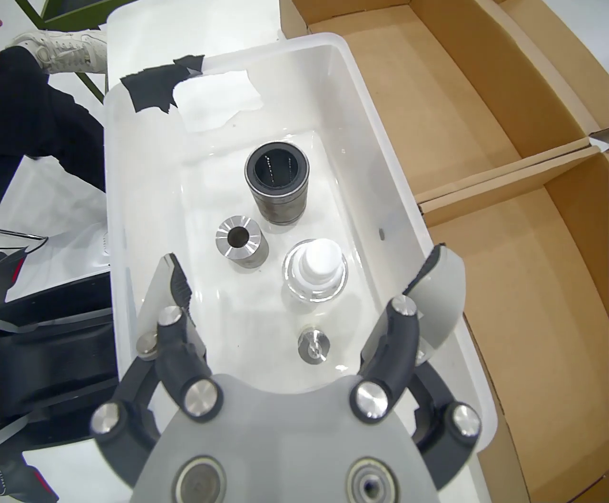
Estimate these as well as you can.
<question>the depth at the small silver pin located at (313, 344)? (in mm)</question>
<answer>171</answer>
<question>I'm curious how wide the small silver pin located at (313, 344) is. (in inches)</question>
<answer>1.0</answer>
